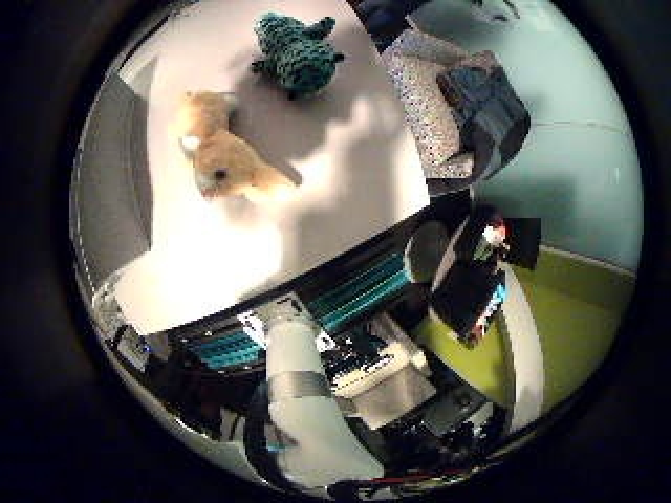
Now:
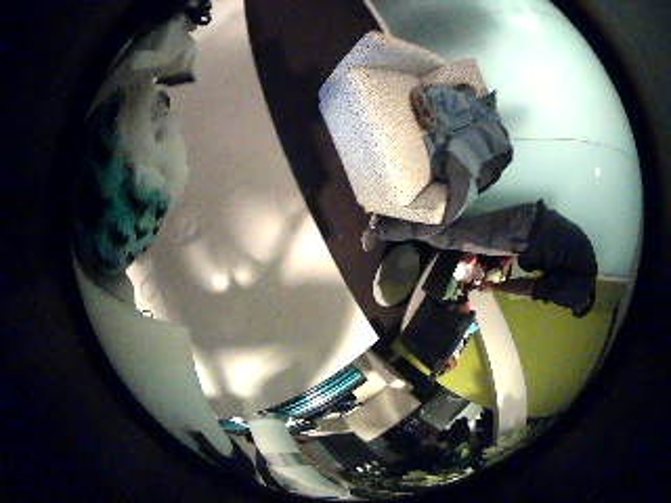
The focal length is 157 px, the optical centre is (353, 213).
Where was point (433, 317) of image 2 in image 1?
[463, 277]
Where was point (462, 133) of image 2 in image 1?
[483, 105]
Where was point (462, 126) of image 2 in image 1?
[483, 100]
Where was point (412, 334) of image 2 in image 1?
[442, 295]
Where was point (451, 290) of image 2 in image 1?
[481, 251]
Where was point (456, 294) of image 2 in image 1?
[485, 255]
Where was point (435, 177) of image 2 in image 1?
[463, 144]
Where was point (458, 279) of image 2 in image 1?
[487, 241]
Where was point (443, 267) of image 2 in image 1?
[473, 229]
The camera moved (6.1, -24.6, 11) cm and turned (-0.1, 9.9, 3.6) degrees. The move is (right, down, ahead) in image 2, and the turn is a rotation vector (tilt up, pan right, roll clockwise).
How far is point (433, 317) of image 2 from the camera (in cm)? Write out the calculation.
Match in image 1: (463, 277)
Lens distortion: too large to triangulate
Depth by eye: about 69.2 cm
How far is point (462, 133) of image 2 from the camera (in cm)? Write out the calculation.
Match in image 1: (483, 105)
Lens distortion: too large to triangulate
Depth by eye: about 65.2 cm
